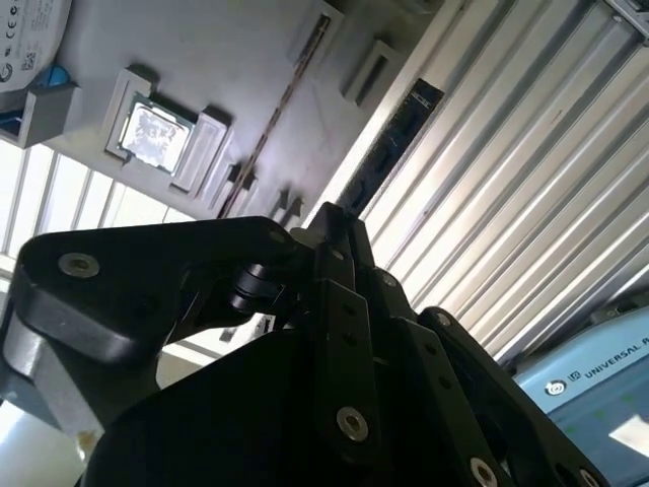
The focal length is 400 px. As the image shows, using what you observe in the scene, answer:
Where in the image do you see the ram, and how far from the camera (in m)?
(390, 152), 0.137 m

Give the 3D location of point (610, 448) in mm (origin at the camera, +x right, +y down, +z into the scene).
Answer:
(268, 192, 371)

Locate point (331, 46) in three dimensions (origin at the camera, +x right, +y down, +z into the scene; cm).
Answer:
(0.4, -11.1, 22.5)

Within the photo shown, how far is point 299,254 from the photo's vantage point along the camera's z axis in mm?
116

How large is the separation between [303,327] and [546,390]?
1.046ft

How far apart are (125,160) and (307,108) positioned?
118 mm

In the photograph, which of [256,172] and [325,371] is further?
[256,172]

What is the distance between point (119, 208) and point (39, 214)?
5.9cm

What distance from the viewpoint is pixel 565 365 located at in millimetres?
318

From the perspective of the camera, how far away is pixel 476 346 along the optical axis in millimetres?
109

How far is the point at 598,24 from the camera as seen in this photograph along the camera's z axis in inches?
9.02

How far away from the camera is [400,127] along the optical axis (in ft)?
0.439

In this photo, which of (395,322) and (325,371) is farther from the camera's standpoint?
(395,322)

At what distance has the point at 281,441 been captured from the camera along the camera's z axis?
0.064 metres

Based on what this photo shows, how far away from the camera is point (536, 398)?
33.3cm

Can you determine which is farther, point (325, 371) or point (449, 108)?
point (449, 108)

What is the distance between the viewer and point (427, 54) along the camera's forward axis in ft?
0.771

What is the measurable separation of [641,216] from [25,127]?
0.399 m
